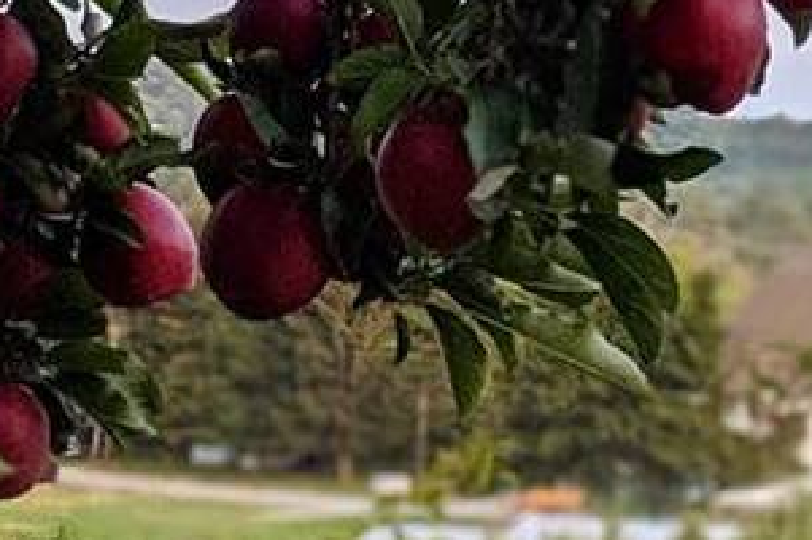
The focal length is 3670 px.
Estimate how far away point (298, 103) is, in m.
1.670
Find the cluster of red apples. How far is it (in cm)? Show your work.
Position in the image: (17, 228)
Edge pixels: (12, 17), (22, 492)
Apparent size = sqrt((22 - 12)^2 + (492 - 17)^2) = 475 px
Physical size ≈ 22.0 cm
Distance = focal length * physical size / apparent size = 3670 * 22.0 / 475 = 170.0 cm
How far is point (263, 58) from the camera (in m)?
1.672
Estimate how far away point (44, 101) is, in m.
1.709
